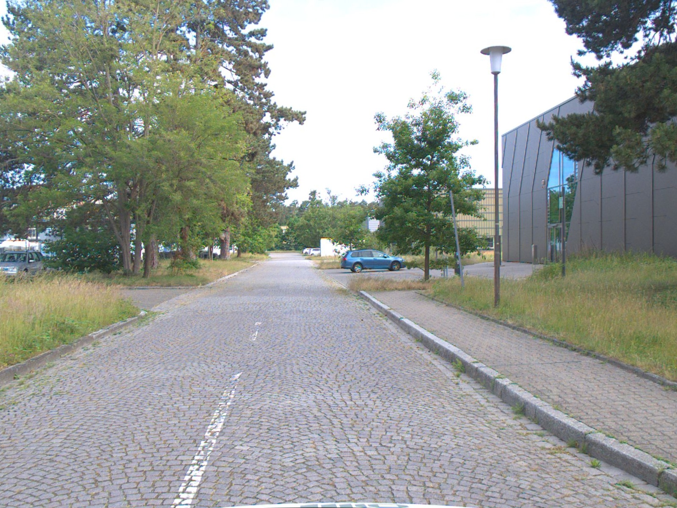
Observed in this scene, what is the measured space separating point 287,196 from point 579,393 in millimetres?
66202

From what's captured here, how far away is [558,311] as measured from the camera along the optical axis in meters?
12.8

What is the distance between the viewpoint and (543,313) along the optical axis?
12916 millimetres

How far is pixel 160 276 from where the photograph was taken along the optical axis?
3532 centimetres

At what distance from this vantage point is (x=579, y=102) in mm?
19731

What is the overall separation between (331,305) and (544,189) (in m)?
32.0

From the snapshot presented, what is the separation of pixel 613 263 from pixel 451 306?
13689 millimetres

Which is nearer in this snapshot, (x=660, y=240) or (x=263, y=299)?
(x=263, y=299)

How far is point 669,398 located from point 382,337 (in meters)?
6.33

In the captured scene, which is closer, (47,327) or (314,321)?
(47,327)

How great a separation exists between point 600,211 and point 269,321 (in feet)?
96.1

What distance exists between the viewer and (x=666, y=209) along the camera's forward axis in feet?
106

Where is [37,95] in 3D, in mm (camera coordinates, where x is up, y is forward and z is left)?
(5789, 25866, 11543)

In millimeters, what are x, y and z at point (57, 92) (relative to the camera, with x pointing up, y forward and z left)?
(6278, 27584, 11488)

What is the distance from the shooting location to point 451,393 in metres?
7.76

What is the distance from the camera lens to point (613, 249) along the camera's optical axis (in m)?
33.7

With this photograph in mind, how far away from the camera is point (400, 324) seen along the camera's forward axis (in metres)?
14.8

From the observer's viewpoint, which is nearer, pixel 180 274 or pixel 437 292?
pixel 437 292

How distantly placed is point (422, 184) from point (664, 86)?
37.2 feet

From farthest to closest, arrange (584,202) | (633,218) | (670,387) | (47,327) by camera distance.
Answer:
(584,202), (633,218), (47,327), (670,387)

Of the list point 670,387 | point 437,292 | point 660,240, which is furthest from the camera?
point 660,240

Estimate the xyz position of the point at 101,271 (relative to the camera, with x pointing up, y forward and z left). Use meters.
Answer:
(-0.79, 31.21, 10.93)

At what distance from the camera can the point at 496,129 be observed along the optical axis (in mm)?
14706
